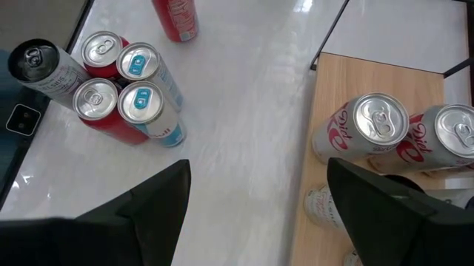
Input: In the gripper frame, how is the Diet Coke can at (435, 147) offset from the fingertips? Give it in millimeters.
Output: Right: 185 millimeters, down: 39 millimeters, forward: 117 millimeters
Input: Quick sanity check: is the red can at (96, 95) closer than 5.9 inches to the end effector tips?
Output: No
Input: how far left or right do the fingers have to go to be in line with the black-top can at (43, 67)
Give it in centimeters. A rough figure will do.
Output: Left: 22 centimeters
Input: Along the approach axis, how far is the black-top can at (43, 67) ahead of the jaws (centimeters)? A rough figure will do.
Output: Approximately 17 centimeters
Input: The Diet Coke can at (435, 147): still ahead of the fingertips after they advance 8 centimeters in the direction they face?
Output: Yes
